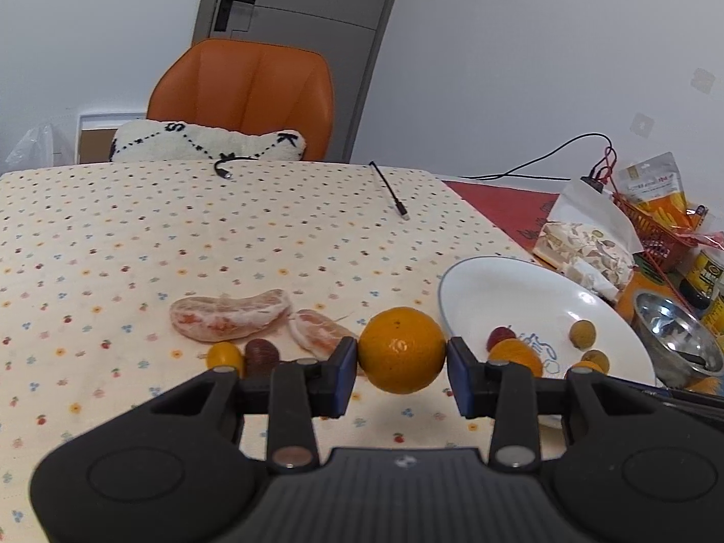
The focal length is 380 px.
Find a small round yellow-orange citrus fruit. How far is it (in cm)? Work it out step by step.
Location: (401, 346)
Endpoints: (401, 307), (401, 393)
Apparent span = 393 − 307 = 86 px
Real span ≈ 3.5 cm
Depth = focal length × real span / apparent span = 380 × 3.5 / 86 = 15.5 cm
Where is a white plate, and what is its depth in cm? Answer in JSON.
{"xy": [481, 293], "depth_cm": 33.9}
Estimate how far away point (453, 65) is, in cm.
126.8
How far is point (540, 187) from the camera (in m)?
1.01
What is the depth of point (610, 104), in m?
0.81
